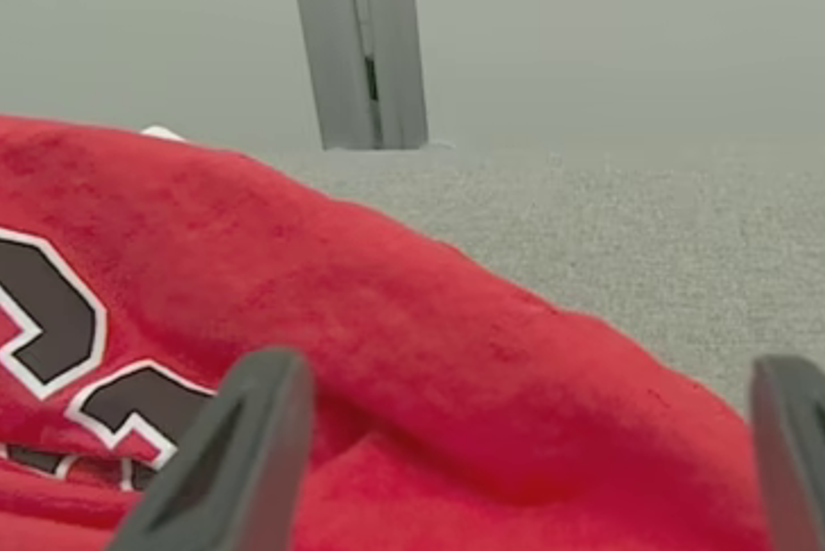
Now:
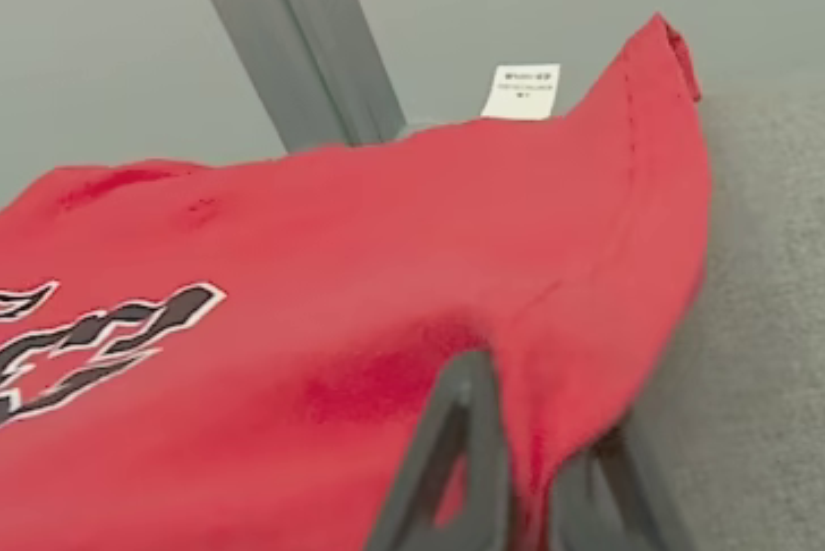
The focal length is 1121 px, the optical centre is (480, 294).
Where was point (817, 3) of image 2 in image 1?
[782, 127]
